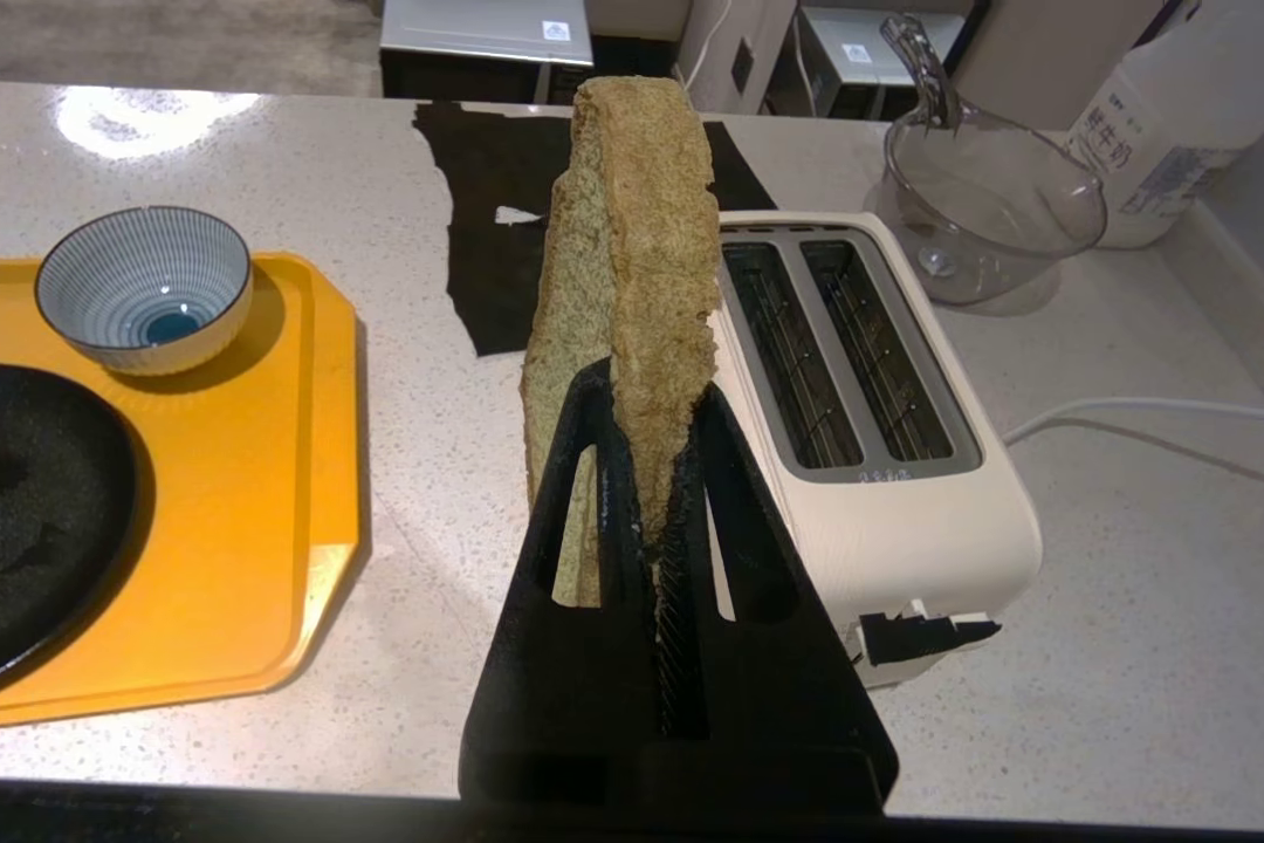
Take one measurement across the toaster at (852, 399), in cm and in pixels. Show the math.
Real size ≈ 22.7 cm
Opposite edges: (762, 212), (972, 647)
Size in the image = sqrt((972 - 762)^2 + (647 - 212)^2) = 483 px
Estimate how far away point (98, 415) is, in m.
0.439
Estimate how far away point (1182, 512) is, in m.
0.527
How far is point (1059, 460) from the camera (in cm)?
53.9
